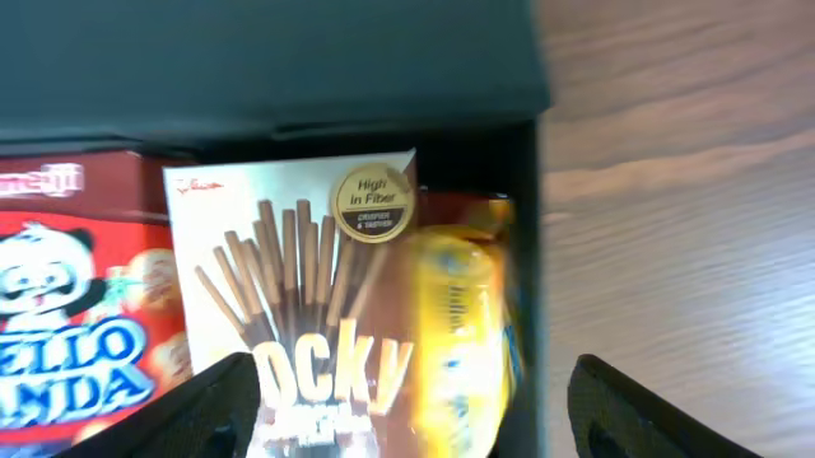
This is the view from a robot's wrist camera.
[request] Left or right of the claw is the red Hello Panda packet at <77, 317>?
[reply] left
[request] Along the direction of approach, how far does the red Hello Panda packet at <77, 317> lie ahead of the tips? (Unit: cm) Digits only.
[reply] 2.6
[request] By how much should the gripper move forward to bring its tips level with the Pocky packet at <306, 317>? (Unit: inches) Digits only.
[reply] 1.3
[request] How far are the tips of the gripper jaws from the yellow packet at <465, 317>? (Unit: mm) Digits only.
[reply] 41
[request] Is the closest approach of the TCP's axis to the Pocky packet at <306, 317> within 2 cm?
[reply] no
